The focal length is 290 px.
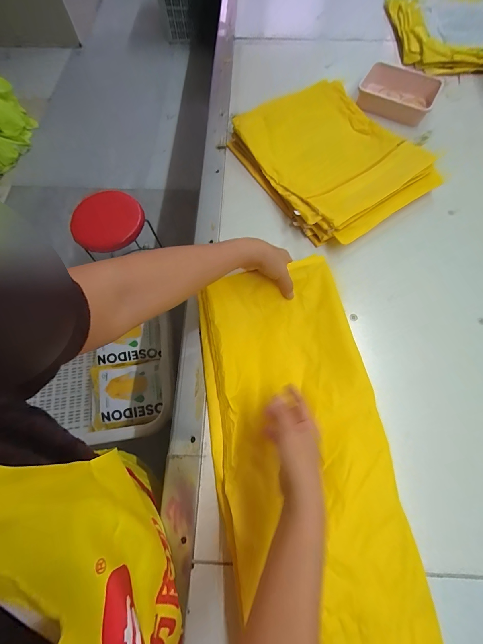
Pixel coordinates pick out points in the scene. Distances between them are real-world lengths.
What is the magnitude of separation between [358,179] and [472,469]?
54.1cm

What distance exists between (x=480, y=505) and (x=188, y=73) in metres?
2.869

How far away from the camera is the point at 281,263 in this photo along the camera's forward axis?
1.486 ft

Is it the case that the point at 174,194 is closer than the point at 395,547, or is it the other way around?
the point at 395,547

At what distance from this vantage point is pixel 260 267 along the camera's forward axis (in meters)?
0.431

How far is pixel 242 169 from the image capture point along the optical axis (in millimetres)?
649

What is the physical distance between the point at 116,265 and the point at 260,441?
0.306 metres

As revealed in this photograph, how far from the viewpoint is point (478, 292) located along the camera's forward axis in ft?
1.718

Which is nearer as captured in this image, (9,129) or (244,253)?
(244,253)

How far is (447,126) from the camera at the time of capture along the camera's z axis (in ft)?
2.227

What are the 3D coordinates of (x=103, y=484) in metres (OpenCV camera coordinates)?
(-0.118, 0.139, 0.248)

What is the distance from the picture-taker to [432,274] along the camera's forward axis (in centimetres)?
54.3

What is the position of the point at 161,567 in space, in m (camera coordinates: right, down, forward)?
(-0.077, 0.237, 0.278)

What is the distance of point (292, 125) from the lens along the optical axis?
0.649 metres

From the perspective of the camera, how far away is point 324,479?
38.0 cm

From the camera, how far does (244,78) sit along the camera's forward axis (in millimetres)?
784

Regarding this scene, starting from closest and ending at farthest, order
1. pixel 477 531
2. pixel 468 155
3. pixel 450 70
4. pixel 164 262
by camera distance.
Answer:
pixel 164 262 → pixel 477 531 → pixel 468 155 → pixel 450 70

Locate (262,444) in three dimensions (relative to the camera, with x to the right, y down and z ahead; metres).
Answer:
(0.031, 0.176, 0.416)

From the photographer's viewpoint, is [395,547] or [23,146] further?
[23,146]

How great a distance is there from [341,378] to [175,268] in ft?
0.994

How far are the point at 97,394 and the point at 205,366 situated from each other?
854 mm

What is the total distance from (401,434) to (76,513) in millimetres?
446

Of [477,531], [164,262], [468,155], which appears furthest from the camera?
[468,155]
